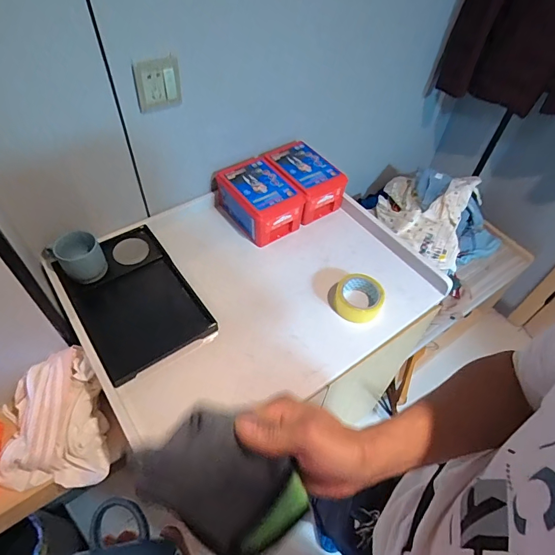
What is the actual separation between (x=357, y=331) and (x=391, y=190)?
76.9 centimetres

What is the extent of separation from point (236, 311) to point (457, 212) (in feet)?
2.796

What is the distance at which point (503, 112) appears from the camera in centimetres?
131.0

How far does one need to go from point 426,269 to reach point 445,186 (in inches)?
20.73

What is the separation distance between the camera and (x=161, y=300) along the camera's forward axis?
0.934 m

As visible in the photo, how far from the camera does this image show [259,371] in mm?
776

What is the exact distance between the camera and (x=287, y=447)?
302 millimetres

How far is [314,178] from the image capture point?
38.62 inches

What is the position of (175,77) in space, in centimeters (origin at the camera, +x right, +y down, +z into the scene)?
(-20.1, -39.4, 76.7)

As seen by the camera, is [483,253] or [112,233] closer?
[112,233]

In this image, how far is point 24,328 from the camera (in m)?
0.727

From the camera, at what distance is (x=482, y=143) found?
147.3cm

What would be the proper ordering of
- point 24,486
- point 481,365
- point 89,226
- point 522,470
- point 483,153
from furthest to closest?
point 483,153 > point 89,226 > point 24,486 > point 481,365 > point 522,470

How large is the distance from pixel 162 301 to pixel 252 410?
26.14 inches

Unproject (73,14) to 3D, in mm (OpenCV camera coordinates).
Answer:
(-316, -408, 604)

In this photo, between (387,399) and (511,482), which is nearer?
(511,482)

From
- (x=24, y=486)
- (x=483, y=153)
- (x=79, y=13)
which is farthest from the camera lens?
(x=483, y=153)

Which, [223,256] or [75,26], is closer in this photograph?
[75,26]

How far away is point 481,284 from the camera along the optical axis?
1.459 m

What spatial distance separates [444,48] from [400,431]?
1149 mm

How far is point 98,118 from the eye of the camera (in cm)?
72.5

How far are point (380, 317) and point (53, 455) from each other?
701 millimetres

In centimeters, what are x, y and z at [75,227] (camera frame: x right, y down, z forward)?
(-43.7, -10.8, 84.3)
